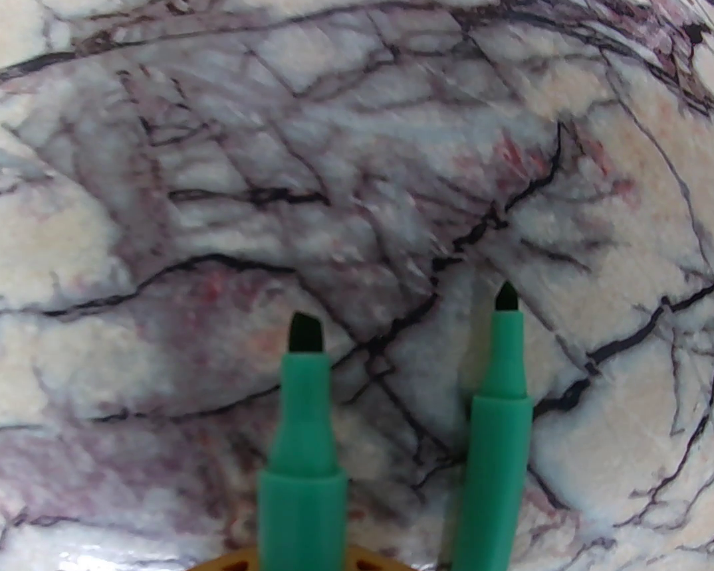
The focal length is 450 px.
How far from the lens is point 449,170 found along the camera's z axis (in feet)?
0.359

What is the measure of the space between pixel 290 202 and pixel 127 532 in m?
0.093

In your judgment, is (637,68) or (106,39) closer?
(106,39)

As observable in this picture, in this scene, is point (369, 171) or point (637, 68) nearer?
point (369, 171)

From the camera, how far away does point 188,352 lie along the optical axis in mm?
96

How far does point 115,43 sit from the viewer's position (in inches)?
4.03

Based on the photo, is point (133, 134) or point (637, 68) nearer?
point (133, 134)

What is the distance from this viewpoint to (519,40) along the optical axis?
119mm

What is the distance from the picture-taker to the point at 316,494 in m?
0.063

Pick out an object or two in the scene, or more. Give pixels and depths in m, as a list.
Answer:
- green pen (303,428): 0.067 m

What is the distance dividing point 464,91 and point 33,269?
0.126 m

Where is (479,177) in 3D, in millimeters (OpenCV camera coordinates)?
(32, -28, 110)

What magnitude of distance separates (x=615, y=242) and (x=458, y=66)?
68mm

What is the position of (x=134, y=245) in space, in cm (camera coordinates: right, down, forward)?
(-5.3, -1.0, 9.7)

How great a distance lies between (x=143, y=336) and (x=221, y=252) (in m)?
0.027

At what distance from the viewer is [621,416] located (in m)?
0.109

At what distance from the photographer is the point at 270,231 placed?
102 mm

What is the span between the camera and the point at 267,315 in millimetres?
100
